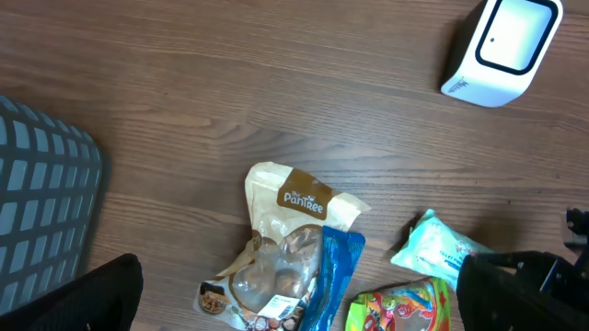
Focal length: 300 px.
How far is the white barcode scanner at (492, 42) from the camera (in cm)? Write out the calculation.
Physical size ≈ 10.4 cm
Endpoints: (461, 27), (538, 65)
Size in pixels = √((538 − 461)² + (65 − 27)²) = 86 px
Distance = focal length × physical size ÷ size in pixels = 300 × 10.4 ÷ 86 = 36.3 cm
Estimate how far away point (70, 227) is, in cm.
32.4
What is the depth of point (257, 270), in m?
0.34
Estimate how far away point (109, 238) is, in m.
0.40
